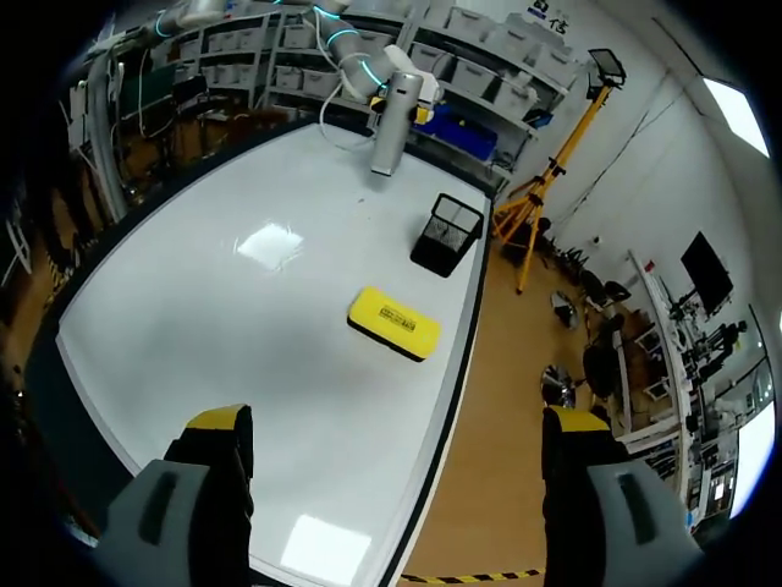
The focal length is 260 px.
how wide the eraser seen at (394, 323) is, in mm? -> About 52 mm.
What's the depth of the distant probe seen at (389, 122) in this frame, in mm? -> About 338 mm.
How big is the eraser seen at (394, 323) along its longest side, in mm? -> About 114 mm.
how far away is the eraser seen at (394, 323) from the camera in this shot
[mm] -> About 307 mm.
